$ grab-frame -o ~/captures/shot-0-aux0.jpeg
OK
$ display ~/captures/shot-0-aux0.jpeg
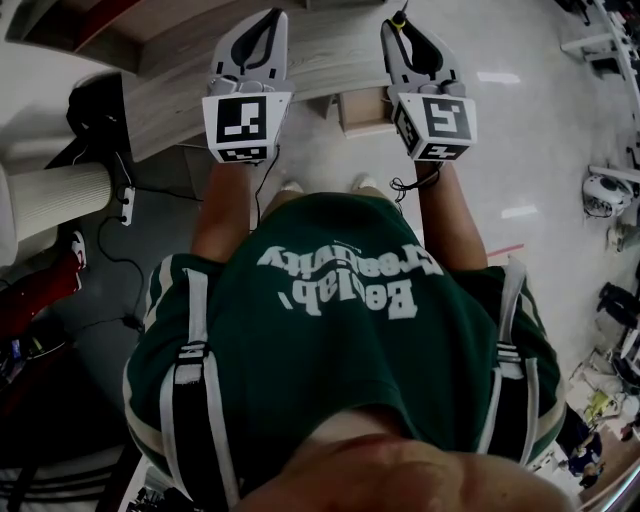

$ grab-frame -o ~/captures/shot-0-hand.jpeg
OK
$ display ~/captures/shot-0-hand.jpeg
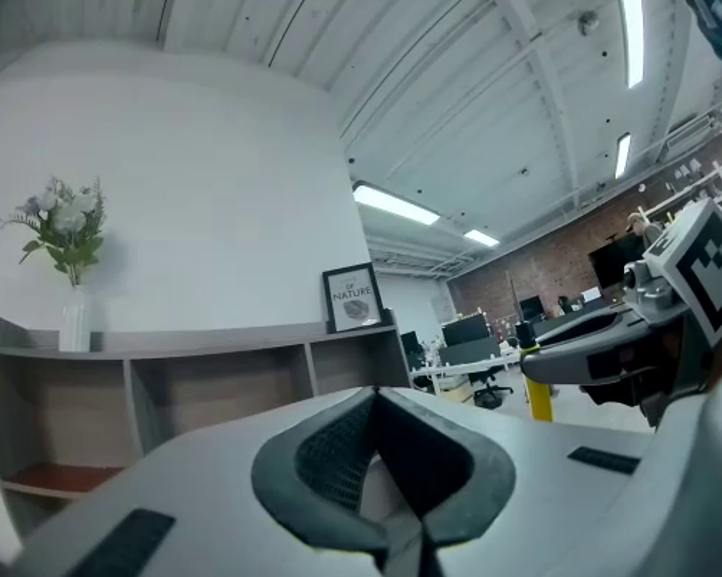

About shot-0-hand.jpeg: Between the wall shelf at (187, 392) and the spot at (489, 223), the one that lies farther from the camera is the spot at (489, 223).
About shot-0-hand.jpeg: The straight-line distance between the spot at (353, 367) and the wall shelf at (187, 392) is 46.5 cm.
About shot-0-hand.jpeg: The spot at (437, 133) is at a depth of 177.0 cm.
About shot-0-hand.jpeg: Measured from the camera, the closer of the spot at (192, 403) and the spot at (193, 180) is the spot at (192, 403).
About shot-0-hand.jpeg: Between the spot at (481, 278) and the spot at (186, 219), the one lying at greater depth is the spot at (481, 278).
